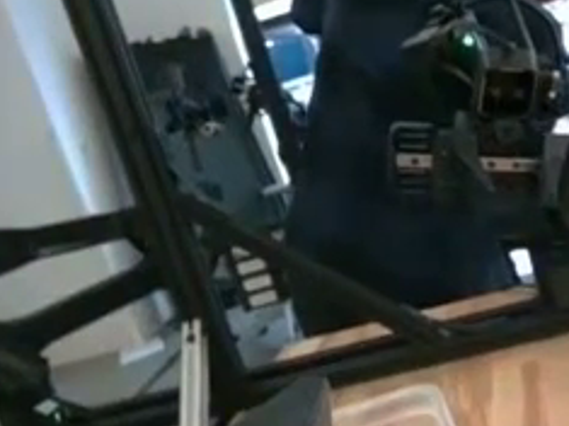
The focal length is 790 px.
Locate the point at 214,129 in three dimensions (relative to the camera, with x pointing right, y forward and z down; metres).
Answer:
(-0.179, 2.269, -0.225)

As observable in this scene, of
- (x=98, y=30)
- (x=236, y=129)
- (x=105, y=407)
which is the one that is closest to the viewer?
(x=98, y=30)

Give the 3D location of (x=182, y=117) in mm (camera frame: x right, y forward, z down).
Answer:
(-250, 2167, -245)

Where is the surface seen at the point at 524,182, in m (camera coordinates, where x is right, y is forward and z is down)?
(0.190, 0.605, -0.025)

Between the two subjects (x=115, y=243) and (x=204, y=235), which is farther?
(x=115, y=243)

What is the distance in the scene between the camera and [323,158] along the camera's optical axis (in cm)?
116.4

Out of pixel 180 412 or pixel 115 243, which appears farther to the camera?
pixel 115 243

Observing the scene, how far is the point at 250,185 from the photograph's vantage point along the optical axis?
2.344 metres

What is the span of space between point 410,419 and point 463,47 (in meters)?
0.307

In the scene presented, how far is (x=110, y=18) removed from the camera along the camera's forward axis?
774mm

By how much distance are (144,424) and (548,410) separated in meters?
0.448

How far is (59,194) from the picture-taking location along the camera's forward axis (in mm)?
4246

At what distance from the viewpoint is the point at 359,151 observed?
44.09 inches

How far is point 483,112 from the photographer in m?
0.623

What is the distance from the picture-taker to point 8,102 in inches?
166.36

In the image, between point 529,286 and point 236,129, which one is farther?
point 236,129

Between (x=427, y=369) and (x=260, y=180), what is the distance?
64.84 inches

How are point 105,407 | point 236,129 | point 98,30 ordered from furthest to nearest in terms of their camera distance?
point 236,129
point 105,407
point 98,30

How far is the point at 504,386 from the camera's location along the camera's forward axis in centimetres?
64.9

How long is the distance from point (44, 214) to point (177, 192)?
3670 millimetres

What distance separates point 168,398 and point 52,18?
12.570ft

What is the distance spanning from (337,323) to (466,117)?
0.402m

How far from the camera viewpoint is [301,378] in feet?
2.696
